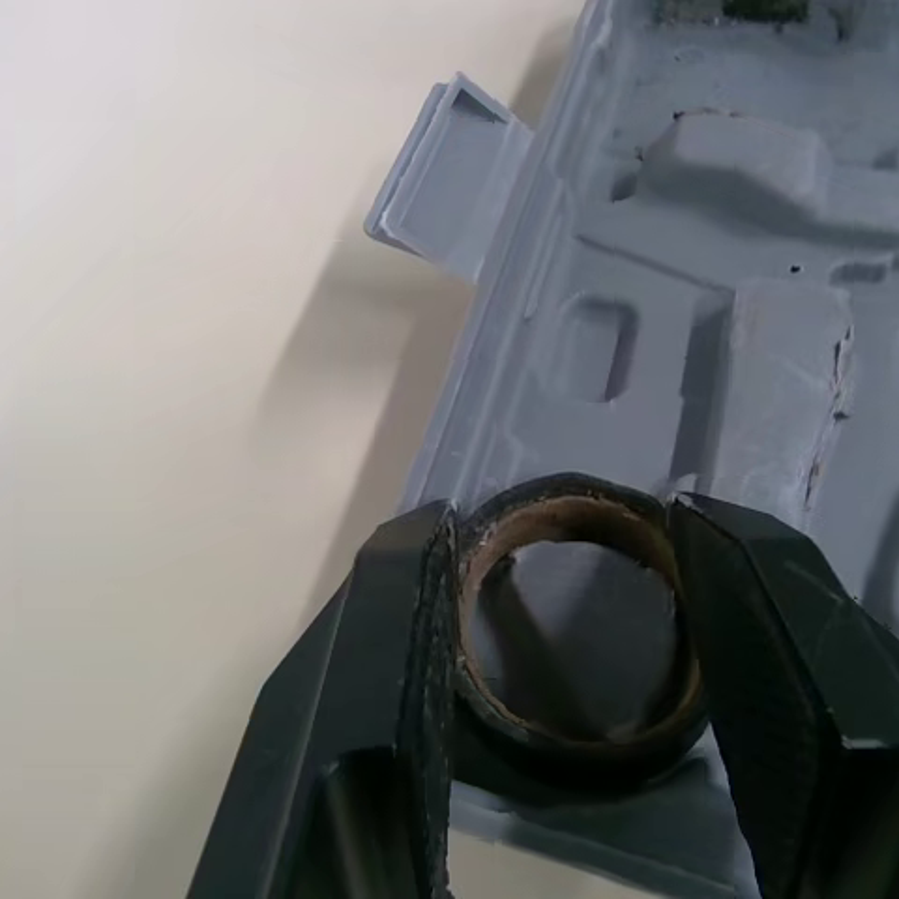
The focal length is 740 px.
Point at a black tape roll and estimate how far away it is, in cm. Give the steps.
Position in the image: (562, 506)
Opposite edges: (542, 477), (598, 787)
Span in pixels = sqrt((598 - 542)^2 + (787 - 477)^2) = 315 px
Actual span ≈ 4.2 cm
Depth = focal length * actual span / span in pixels = 740 * 4.2 / 315 = 9.9 cm
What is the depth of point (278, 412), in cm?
13.9
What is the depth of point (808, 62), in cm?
16.4
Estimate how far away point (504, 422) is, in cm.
12.1
